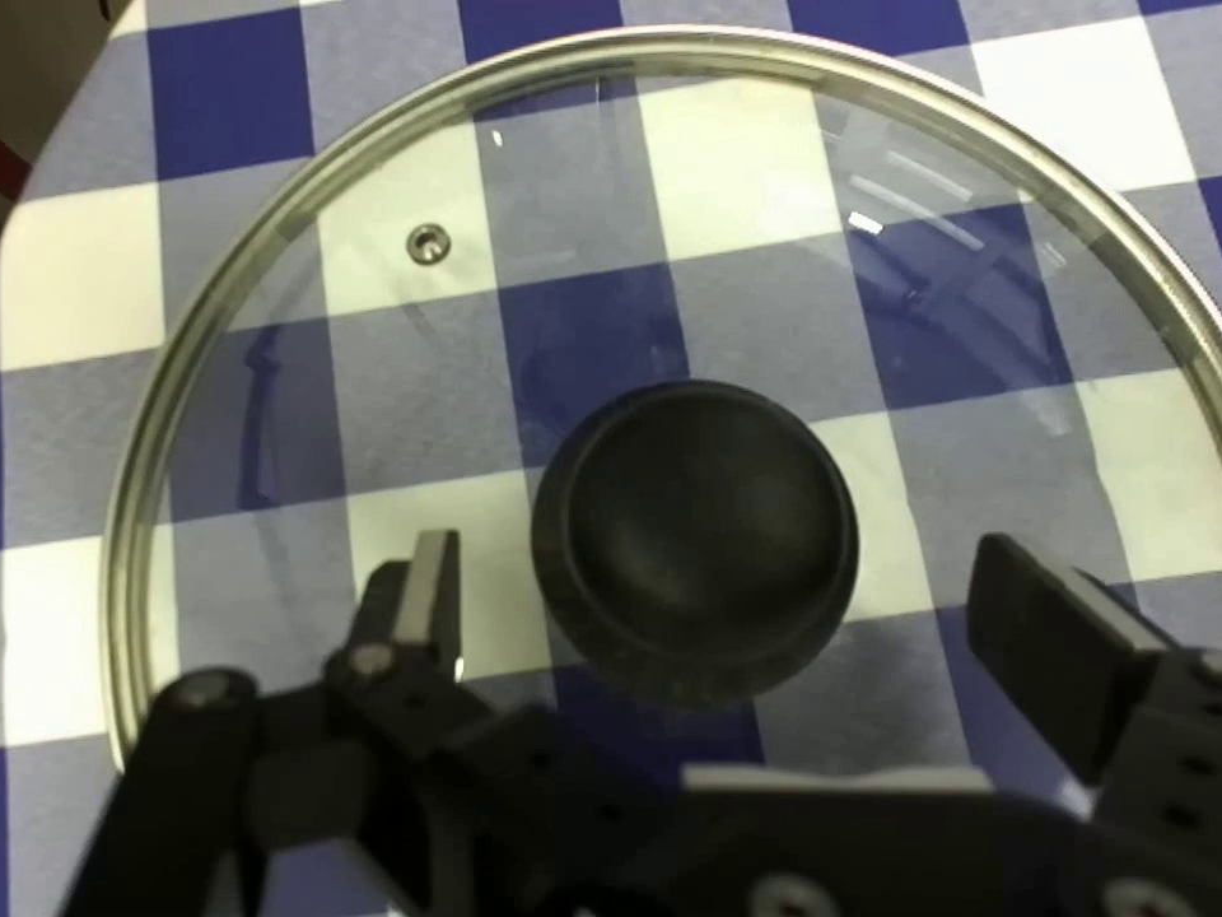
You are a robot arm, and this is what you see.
| width across the smooth black knob (cm) | 5.4 |
| camera-to-smooth black knob distance (cm) | 15.1 |
